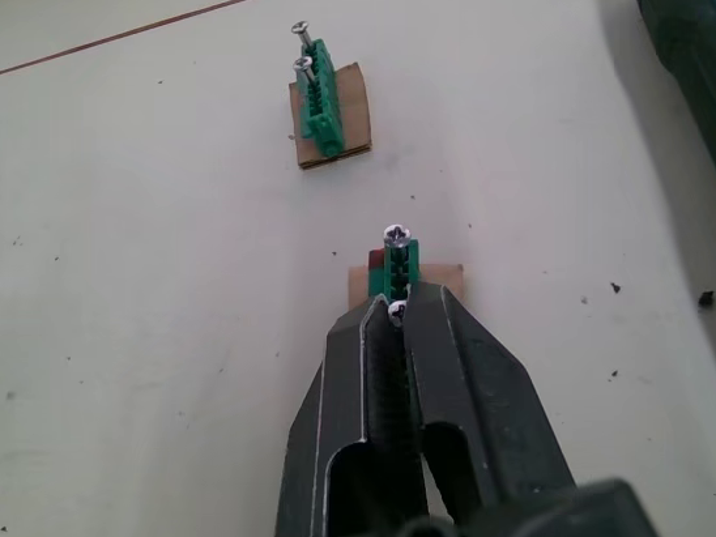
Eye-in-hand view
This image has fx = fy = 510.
(1) What distance is the green holder at (399, 261) from the camera at?
[A] 11 centimetres [B] 23 centimetres
Solution: A
(2) please estimate depth for the point at (277, 256)
[A] 32 centimetres [B] 21 centimetres [C] 9 centimetres [D] 13 centimetres
Solution: D
(3) What's the camera's distance to the point at (224, 373)?
[A] 36 centimetres [B] 12 centimetres [C] 21 centimetres
Solution: B
(4) Determine the additional camera distance of the point at (39, 233) over the point at (535, 239).
[A] 8 centimetres [B] 19 centimetres [C] 5 centimetres [D] 12 centimetres
Solution: C
